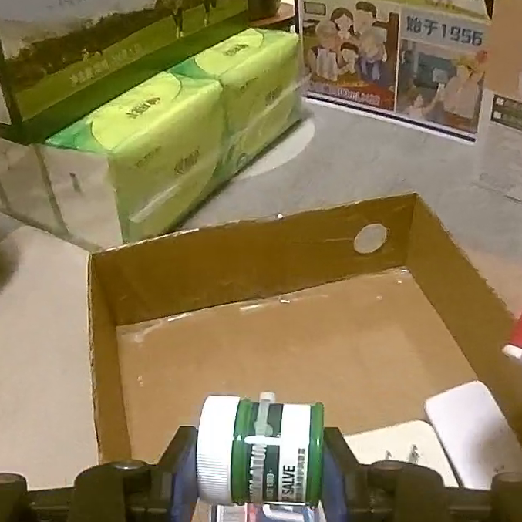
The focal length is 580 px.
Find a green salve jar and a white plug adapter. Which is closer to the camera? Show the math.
Green salve jar: pixel (261, 457), depth ≈ 13.2 cm
White plug adapter: pixel (396, 444), depth ≈ 26.6 cm
Depths: 13.2 < 26.6
Answer: green salve jar
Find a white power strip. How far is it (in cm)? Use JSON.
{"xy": [473, 429], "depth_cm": 28.0}
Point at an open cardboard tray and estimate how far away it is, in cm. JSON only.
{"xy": [246, 259], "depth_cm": 36.0}
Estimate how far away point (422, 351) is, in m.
0.34
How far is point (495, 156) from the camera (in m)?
0.45
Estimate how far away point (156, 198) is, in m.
0.40
